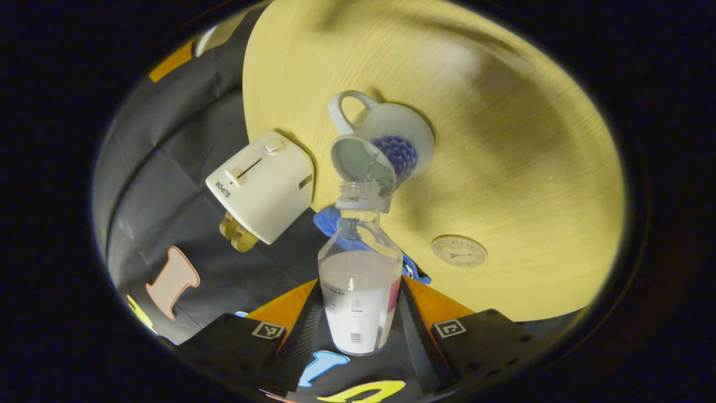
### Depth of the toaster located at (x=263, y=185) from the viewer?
approx. 9.6 in

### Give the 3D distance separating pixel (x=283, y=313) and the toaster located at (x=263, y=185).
approx. 8.7 in

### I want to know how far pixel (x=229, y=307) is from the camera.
approx. 11.7 in

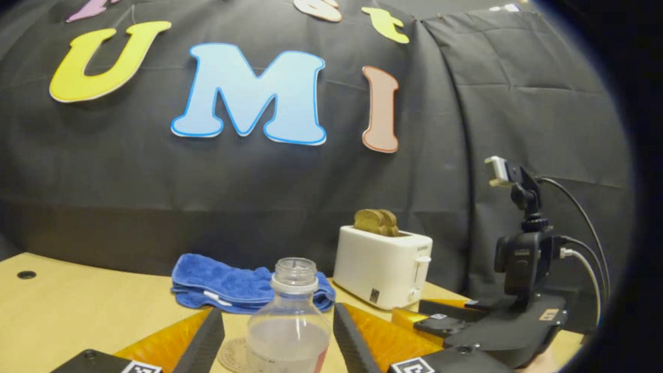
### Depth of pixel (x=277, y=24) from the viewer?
approx. 23.7 in

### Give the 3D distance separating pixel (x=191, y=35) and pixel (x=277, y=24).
approx. 10.8 in

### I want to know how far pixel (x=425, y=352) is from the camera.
approx. 3.1 in

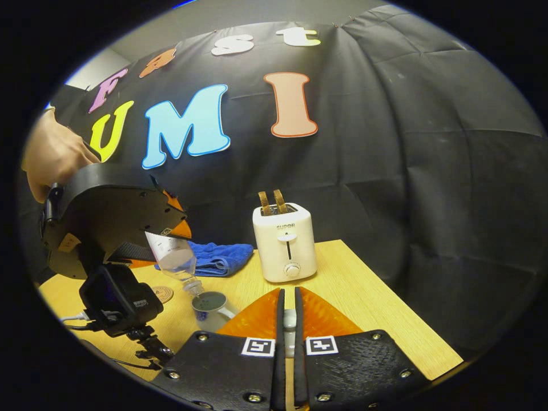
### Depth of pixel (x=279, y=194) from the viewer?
approx. 17.1 in

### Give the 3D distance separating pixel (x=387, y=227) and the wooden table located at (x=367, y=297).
approx. 13.1 in

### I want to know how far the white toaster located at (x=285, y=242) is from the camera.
approx. 13.7 in

